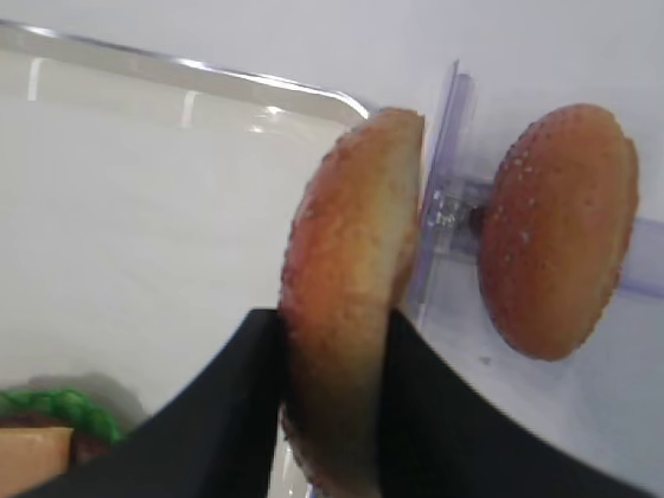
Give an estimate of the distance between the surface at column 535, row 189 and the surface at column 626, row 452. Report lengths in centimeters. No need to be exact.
It comes to 16 cm.
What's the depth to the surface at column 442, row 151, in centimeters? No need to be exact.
Estimated at 27 cm.
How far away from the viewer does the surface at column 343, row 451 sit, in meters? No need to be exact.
Depth: 0.11 m.
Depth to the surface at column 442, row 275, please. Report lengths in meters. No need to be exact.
Approximately 0.28 m.
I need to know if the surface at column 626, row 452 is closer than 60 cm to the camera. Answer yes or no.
Yes.
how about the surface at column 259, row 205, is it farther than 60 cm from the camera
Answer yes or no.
No.
